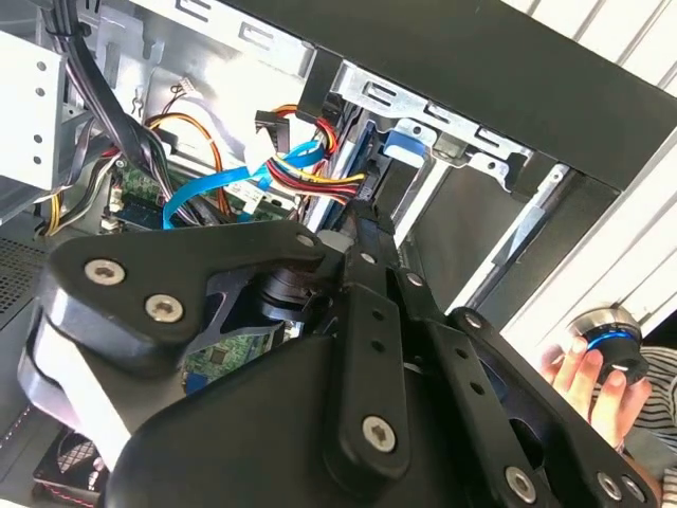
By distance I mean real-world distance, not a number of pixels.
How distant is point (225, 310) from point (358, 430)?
0.161 feet

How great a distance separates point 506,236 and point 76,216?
33.5cm

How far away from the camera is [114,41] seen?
245 millimetres

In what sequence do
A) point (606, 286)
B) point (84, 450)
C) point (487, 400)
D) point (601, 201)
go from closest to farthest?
point (487, 400)
point (601, 201)
point (84, 450)
point (606, 286)

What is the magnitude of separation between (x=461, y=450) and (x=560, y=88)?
129 millimetres

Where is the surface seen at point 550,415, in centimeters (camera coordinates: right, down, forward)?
(4.8, 3.7, 9.4)

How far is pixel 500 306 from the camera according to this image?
19.6cm

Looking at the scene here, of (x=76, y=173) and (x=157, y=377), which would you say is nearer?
(x=157, y=377)

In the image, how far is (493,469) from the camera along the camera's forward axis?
65 millimetres

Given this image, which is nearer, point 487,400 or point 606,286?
point 487,400

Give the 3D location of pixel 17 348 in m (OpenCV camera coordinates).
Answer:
(-0.236, 0.072, 0.308)

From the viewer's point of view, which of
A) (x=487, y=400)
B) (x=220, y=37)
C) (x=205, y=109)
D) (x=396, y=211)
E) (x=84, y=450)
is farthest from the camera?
(x=84, y=450)

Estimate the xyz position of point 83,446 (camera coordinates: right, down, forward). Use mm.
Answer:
(-224, 172, 367)

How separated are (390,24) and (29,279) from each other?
1.054ft

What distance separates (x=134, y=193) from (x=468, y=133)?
284 millimetres

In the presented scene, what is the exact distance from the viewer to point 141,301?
0.228ft

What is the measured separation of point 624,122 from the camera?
0.15m

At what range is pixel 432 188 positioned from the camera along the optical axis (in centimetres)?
18.6

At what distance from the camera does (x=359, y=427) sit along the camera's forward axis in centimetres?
6.2

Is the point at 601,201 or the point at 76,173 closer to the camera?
the point at 601,201

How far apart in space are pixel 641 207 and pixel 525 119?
0.944 feet

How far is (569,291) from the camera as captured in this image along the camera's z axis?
0.41 metres

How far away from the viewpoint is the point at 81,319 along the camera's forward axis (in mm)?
64
